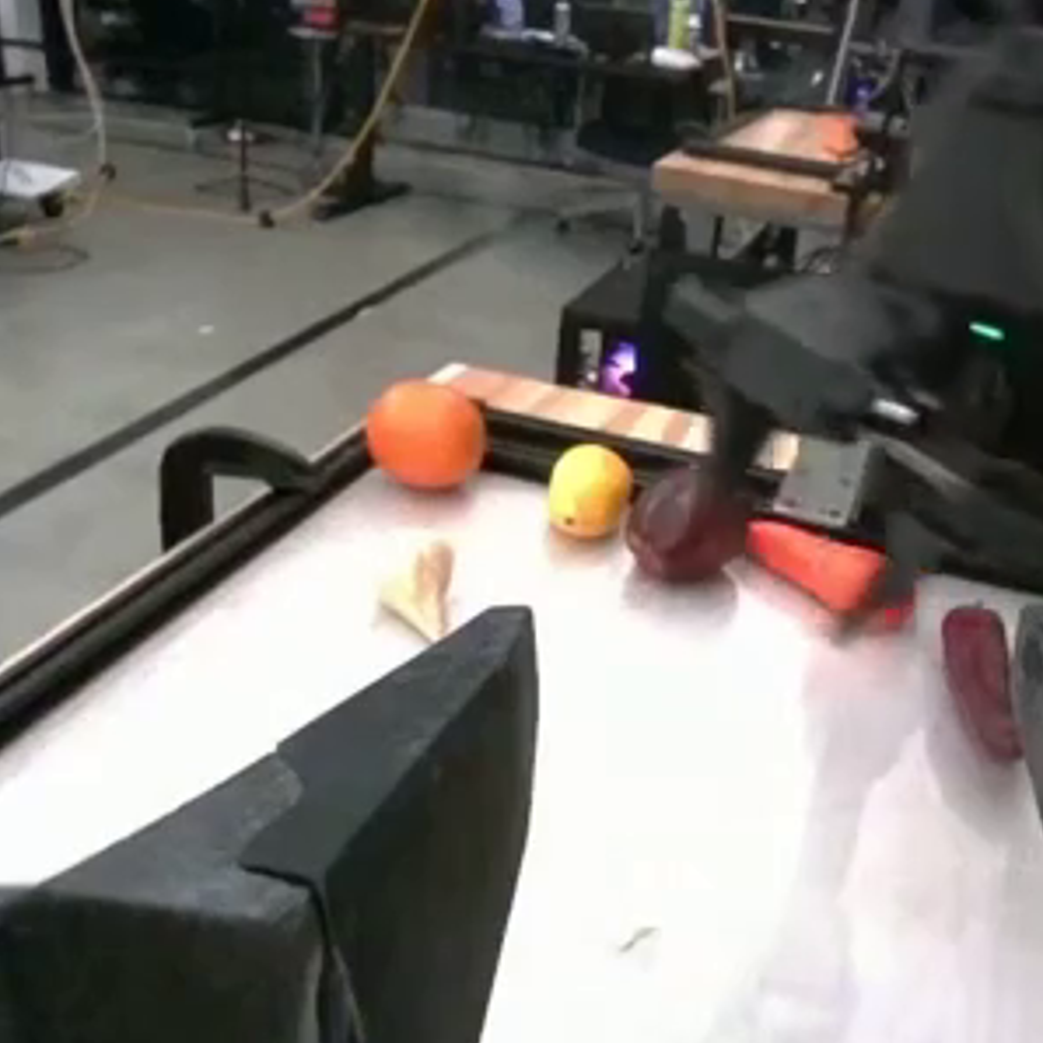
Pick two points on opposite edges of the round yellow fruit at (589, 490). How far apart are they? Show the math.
Actual size ~ 5.8 cm
Opposite edges: (589, 446), (589, 537)
Size in pixels = 537 - 446 = 91 px
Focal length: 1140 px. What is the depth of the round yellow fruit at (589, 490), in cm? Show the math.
Distance = focal length * actual size / size in pixels = 1140 * 5.8 / 91 = 72.7 cm
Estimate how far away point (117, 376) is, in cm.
294.6
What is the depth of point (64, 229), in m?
3.995
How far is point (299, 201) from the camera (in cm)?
459.7
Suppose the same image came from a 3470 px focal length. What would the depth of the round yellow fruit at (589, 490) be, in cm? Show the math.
Distance = focal length * actual size / size in pixels = 3470 * 5.8 / 91 = 221.2 cm
